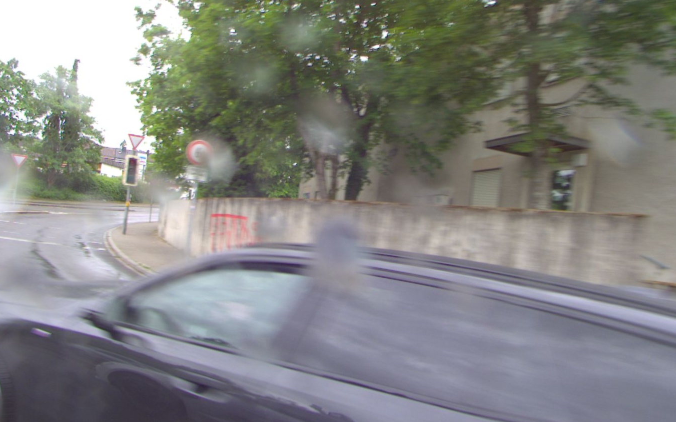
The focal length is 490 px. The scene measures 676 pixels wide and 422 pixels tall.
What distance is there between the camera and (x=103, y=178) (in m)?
61.1

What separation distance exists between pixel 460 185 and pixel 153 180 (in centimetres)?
1795

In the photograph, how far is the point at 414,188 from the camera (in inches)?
788

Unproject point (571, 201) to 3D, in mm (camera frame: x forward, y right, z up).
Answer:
(13035, 5806, 213)

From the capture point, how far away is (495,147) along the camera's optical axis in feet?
45.6

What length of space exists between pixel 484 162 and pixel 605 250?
943cm

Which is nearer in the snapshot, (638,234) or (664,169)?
(638,234)

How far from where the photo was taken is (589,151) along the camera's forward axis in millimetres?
12833

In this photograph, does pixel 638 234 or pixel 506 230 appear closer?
pixel 638 234

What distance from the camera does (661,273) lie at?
426 inches

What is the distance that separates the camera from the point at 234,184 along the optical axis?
19938 millimetres

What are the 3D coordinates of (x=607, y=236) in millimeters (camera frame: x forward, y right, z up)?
(7153, 3673, -353)

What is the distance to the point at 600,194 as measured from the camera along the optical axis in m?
12.4

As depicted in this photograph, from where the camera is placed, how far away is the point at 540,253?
7.64 m

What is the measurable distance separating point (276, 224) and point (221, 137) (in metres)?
9.36

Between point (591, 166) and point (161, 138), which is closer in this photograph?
point (591, 166)

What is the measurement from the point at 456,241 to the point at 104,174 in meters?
71.6

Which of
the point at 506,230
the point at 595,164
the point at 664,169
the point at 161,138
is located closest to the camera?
the point at 506,230

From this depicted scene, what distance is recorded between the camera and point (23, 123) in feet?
154

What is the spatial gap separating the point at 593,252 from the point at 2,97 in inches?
2107

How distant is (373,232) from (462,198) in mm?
8401

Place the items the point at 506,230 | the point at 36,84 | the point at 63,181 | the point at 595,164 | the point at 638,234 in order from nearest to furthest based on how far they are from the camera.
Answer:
the point at 638,234
the point at 506,230
the point at 595,164
the point at 36,84
the point at 63,181

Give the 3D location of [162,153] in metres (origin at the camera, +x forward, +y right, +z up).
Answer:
(25.08, -9.11, 2.89)
